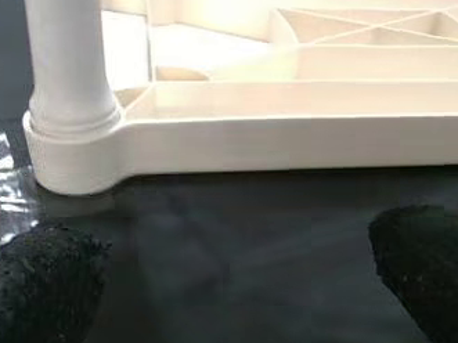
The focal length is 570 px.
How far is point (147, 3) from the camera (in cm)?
50.8
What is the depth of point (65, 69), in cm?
28.3
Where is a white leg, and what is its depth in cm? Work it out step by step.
Location: (74, 105)
Endpoints: (27, 9), (100, 3)
Size in the image = √((100 − 27)² + (9 − 3)²) = 73 px
Real size ≈ 3.5 cm
Depth = focal length × real size / size in the image = 570 × 3.5 / 73 = 27.3 cm
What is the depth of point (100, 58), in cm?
29.3
